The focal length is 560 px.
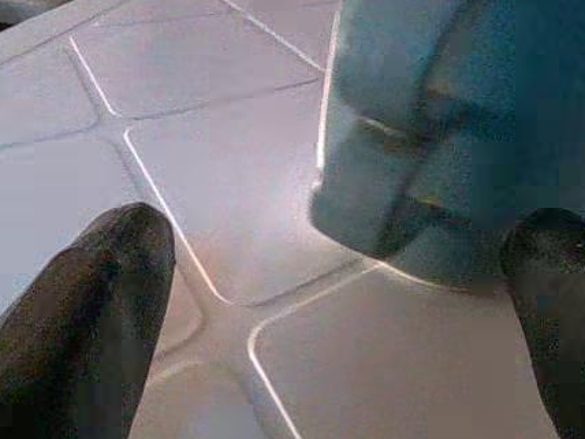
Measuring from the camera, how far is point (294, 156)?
19.2cm

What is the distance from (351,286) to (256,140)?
79 mm

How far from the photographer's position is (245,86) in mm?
236

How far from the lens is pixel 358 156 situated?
112 mm

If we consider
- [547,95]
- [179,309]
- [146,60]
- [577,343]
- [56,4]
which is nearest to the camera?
[577,343]

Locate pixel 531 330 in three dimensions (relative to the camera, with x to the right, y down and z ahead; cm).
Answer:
(3.9, 1.8, 9.0)

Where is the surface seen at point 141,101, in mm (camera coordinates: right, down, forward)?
(-59, -46, 217)

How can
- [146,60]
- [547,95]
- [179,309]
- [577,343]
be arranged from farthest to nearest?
[146,60] → [179,309] → [547,95] → [577,343]

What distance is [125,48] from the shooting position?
0.26 m

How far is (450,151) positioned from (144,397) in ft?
0.25

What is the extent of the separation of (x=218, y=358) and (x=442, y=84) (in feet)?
0.23

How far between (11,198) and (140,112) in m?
0.07

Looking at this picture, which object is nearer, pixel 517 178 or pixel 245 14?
pixel 517 178

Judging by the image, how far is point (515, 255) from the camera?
0.310 ft

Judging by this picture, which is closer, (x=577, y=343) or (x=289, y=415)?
(x=577, y=343)

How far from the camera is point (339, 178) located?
4.63 inches

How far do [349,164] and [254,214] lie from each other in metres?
0.05

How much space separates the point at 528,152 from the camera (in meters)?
0.11

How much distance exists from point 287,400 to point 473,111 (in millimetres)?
66

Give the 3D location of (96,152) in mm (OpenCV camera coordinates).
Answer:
(-65, -22, 183)

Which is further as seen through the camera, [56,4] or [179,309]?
[56,4]

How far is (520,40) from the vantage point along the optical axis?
93mm

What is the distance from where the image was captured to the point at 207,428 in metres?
0.10
